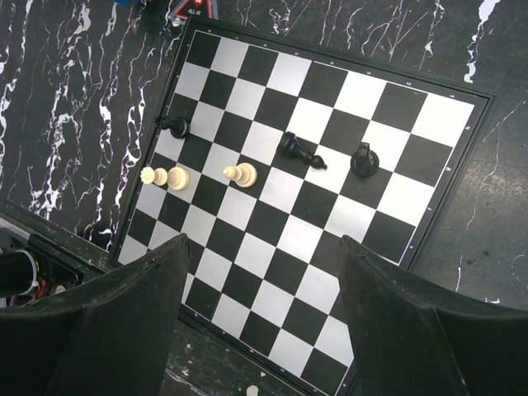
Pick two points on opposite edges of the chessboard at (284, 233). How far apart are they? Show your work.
True size: about 30.5 cm
Endpoints: (247, 352), (341, 55)
Size in the image = sqrt((341 - 247)^2 + (352 - 55)^2) = 312 px
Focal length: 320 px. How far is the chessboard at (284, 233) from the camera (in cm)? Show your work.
Depth = focal length * true size / size in the image = 320 * 30.5 / 312 = 31.3 cm
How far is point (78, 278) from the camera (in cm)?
44.5
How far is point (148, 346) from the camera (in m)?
0.10
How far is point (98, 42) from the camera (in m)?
0.44
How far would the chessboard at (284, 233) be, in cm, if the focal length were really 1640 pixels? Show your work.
Depth = focal length * true size / size in the image = 1640 * 30.5 / 312 = 160.3 cm
